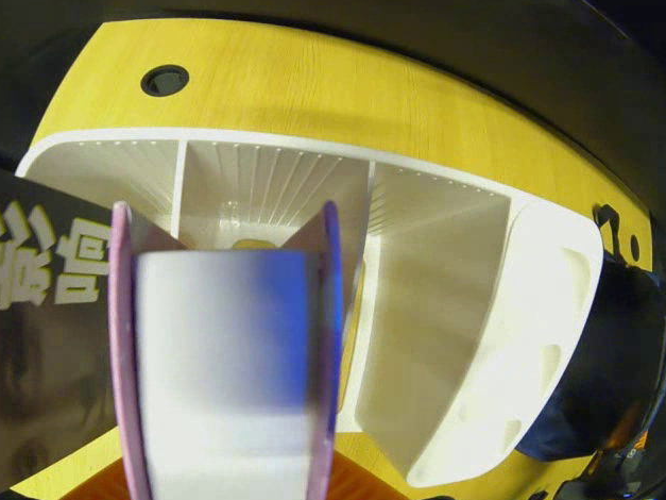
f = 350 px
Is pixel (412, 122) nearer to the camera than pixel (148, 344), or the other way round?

pixel (148, 344)

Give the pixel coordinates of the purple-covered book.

(224, 403)

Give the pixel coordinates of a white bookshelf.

(509, 329)

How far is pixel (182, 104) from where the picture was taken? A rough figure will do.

about 322 mm

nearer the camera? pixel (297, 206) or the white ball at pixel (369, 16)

not in frame

